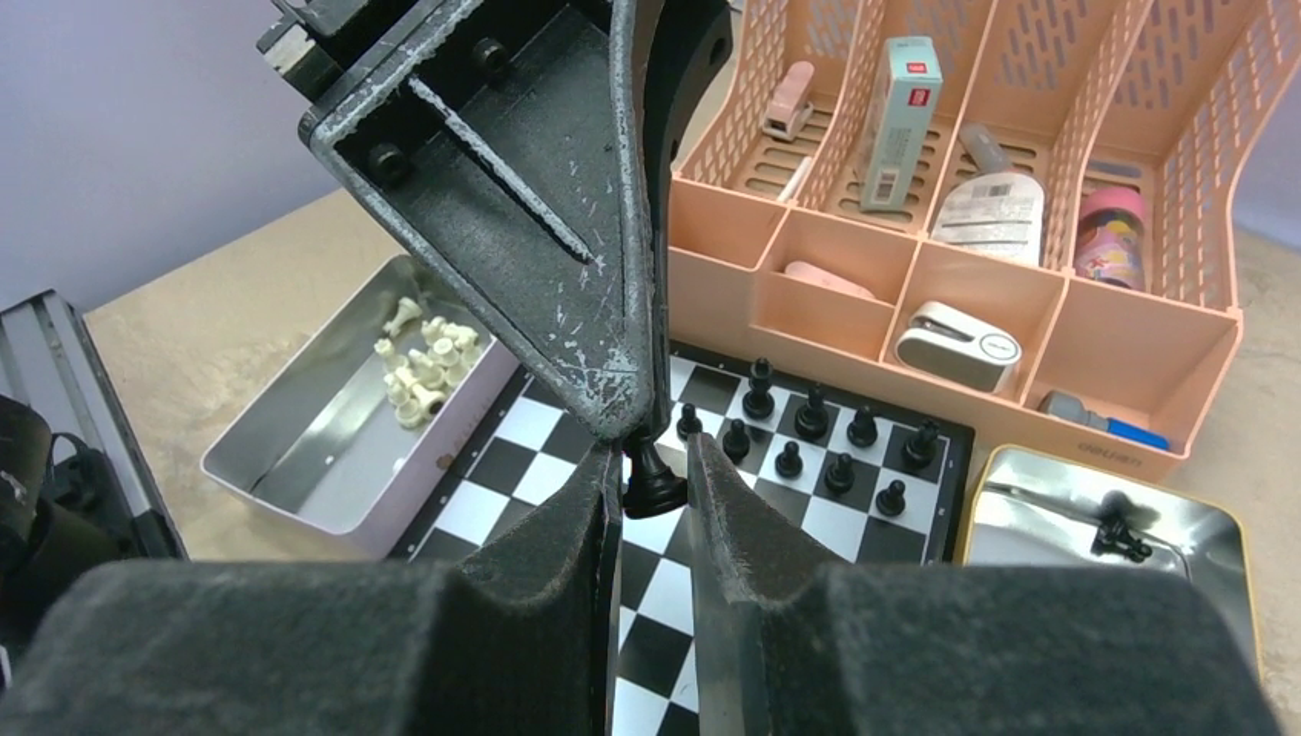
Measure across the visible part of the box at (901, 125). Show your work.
True size ≈ 4.3 cm
Edge pixels: (867, 117), (925, 131)
Size in pixels = √((925 - 867)² + (131 - 117)²) = 60 px
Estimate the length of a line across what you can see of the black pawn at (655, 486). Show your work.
True size ≈ 1.6 cm
Edge pixels: (655, 437), (655, 515)
Size in pixels = 515 - 437 = 78 px
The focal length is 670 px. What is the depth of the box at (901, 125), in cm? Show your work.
Depth = focal length × true size / size in pixels = 670 × 4.3 / 60 = 48.0 cm
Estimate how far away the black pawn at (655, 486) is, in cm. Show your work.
Depth = focal length × true size / size in pixels = 670 × 1.6 / 78 = 13.7 cm
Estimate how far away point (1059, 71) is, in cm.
51.3
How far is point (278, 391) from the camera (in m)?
0.406
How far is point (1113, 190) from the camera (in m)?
0.468
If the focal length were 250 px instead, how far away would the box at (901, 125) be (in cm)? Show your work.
Depth = focal length × true size / size in pixels = 250 × 4.3 / 60 = 17.9 cm
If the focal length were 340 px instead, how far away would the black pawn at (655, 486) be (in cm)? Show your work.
Depth = focal length × true size / size in pixels = 340 × 1.6 / 78 = 7.0 cm
